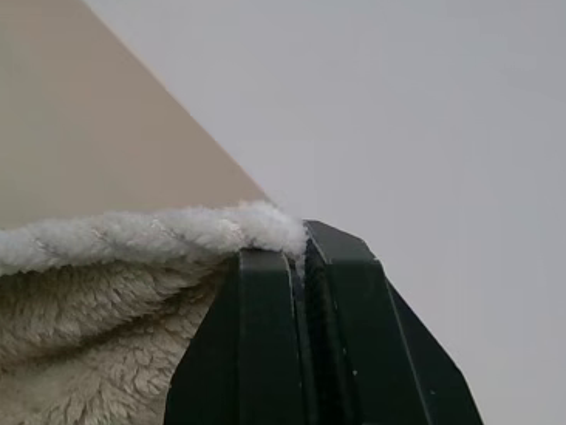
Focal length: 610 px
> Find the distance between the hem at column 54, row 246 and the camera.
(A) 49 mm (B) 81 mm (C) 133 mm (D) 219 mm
B
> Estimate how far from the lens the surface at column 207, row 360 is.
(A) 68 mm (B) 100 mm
A
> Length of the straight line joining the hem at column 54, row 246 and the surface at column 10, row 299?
18 mm
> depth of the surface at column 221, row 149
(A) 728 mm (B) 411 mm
A
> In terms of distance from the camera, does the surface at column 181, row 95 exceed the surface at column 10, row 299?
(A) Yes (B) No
A
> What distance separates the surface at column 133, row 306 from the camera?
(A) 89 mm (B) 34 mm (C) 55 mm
A
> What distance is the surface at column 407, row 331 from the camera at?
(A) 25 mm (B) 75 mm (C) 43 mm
B
